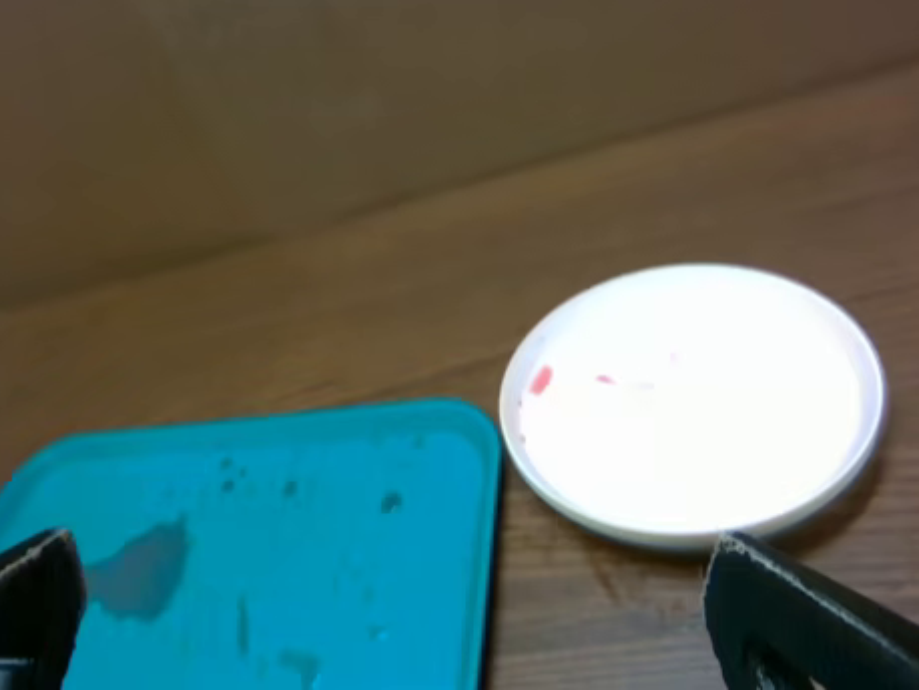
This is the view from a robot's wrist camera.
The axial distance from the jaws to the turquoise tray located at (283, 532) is 23.5 centimetres.
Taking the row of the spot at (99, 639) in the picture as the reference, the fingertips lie above it.
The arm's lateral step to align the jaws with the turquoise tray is 6.7 centimetres left.
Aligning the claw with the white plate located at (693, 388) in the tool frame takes 16.2 centimetres right and 10.5 centimetres down.
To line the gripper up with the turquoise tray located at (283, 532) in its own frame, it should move 6.7 centimetres left and 20.7 centimetres down.
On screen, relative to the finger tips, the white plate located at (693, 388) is higher.
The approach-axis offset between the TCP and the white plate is 23.5 centimetres.
